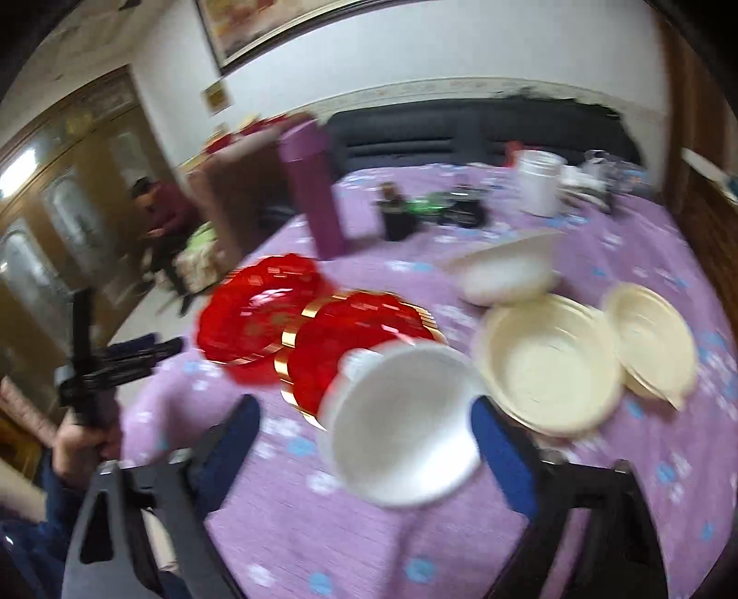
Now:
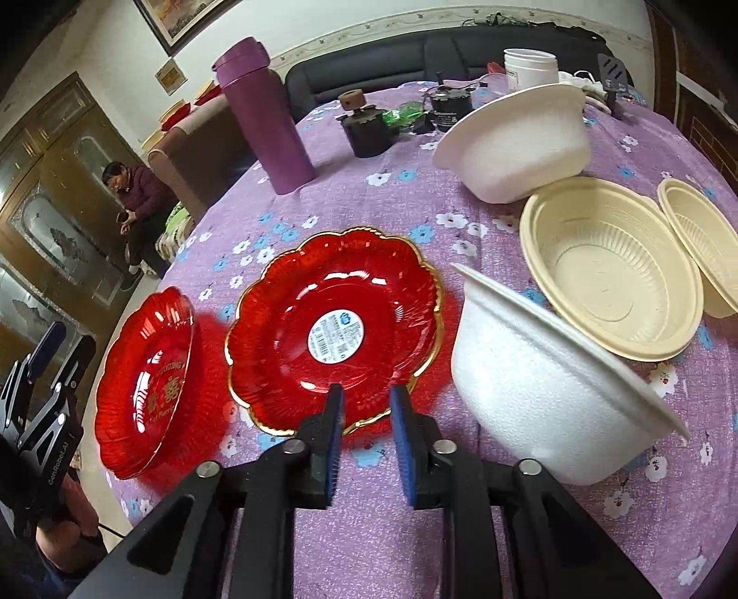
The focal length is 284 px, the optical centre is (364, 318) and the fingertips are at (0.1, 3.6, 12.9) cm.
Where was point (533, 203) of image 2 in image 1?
[503, 316]
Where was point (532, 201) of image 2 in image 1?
[502, 314]
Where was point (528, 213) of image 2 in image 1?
[496, 324]
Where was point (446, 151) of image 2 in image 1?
[451, 267]
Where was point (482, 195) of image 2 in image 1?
[472, 300]
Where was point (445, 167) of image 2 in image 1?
[450, 273]
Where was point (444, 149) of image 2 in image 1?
[449, 265]
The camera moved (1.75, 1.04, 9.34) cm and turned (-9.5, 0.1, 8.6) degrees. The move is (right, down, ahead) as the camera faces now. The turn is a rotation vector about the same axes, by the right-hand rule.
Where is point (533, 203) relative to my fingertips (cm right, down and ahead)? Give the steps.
Same point in image 1: (503, 316)
Lens distortion: too large to triangulate
Depth ≈ 15.1 cm
Right of the camera ≈ 11.1 cm
Down from the camera ≈ -7.6 cm
Offset = (right, down, depth) − fingertips = (11.1, -7.6, 15.1) − (0.1, 3.6, 12.9) = (11.0, -11.2, 2.2) cm
If I closed now, would that point be between the fingertips? no
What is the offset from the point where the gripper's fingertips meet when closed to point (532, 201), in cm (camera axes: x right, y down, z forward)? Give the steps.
Same point in image 1: (502, 314)
Lens distortion: too large to triangulate
Depth ≈ 15.2 cm
Right of the camera ≈ 11.1 cm
Down from the camera ≈ -7.8 cm
Offset = (right, down, depth) − fingertips = (11.1, -7.8, 15.2) − (0.1, 3.6, 12.9) = (11.0, -11.4, 2.3) cm
If I closed now, would that point be between the fingertips? no
